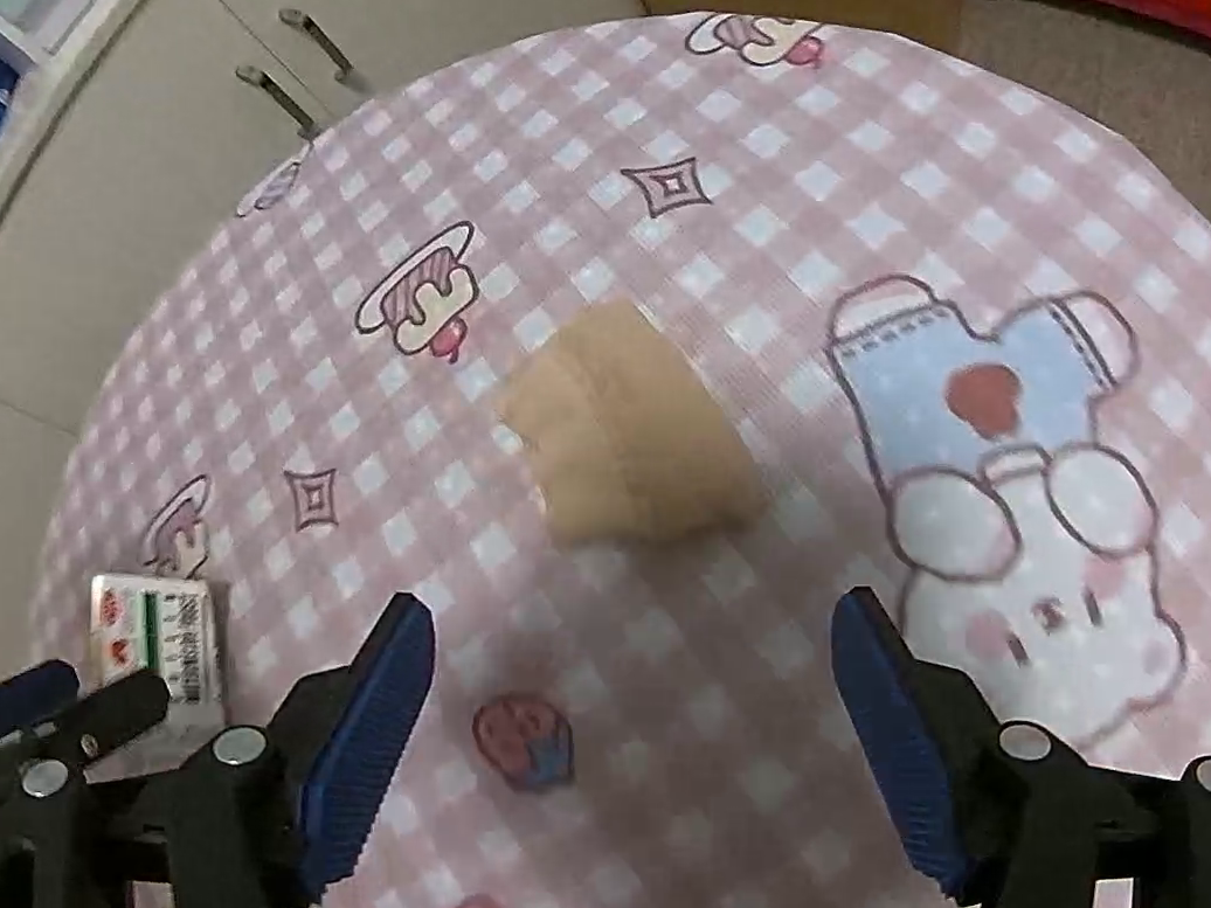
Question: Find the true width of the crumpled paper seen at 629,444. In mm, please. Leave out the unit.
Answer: 50

